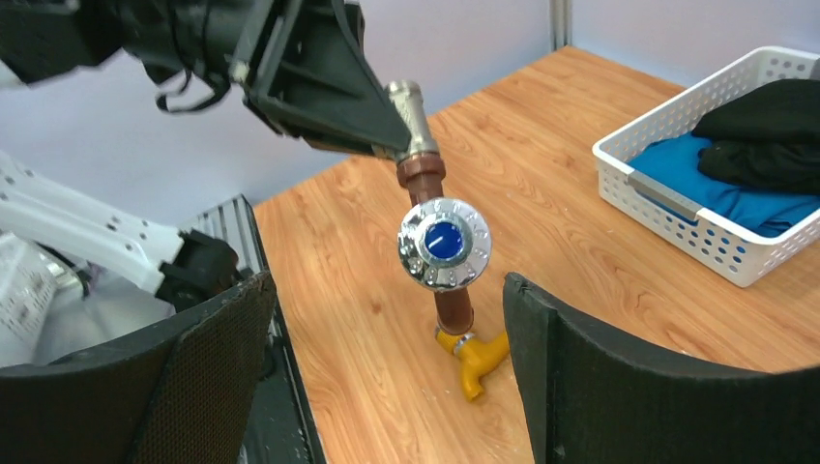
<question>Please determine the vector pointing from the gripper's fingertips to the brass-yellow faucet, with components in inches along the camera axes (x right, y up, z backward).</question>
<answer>[3.2, -4.2, -10.7]</answer>
